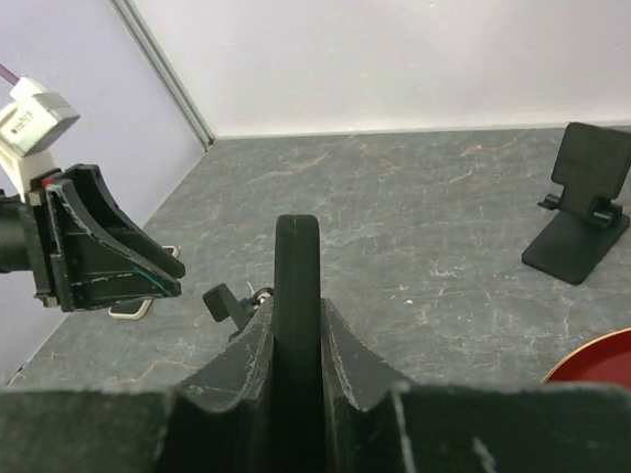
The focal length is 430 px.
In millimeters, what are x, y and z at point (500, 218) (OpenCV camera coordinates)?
(244, -23, 576)

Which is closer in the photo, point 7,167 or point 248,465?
point 248,465

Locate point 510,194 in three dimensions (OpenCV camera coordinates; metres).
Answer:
(0.268, -0.058, 0.600)

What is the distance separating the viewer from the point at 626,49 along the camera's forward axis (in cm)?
57.8

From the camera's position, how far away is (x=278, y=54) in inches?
32.55

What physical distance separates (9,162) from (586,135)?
0.513m

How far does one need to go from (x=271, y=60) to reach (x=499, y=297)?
0.613 m

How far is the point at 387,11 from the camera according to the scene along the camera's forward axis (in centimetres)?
67.8

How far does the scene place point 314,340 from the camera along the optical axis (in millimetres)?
105

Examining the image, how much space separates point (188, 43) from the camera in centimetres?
90.5

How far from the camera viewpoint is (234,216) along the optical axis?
0.797 m

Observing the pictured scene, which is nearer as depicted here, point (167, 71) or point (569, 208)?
point (569, 208)

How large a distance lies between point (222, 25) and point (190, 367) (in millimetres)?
638

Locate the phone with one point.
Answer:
(131, 309)

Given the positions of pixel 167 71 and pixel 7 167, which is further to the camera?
pixel 167 71

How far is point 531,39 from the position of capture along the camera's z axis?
61.8cm

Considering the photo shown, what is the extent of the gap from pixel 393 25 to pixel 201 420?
0.751 m

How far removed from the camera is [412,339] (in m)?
0.501
